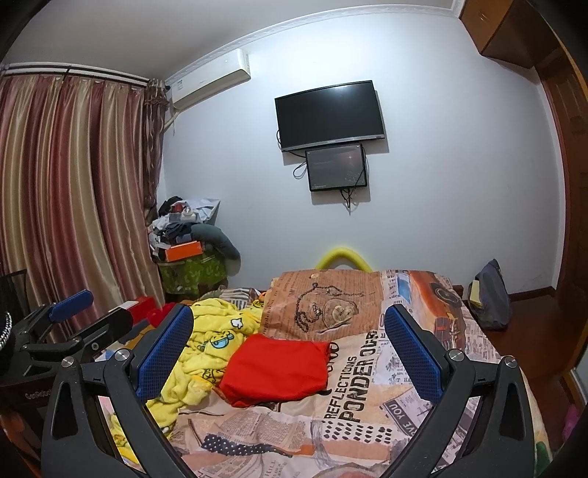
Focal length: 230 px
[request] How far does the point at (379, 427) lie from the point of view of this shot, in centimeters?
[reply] 27 centimeters
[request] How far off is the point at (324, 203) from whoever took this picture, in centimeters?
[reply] 153 centimeters
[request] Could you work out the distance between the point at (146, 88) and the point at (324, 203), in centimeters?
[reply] 211 centimeters
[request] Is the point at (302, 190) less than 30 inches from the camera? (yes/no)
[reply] no
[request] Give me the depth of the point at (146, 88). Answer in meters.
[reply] 1.53 meters
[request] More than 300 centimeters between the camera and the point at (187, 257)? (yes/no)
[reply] no
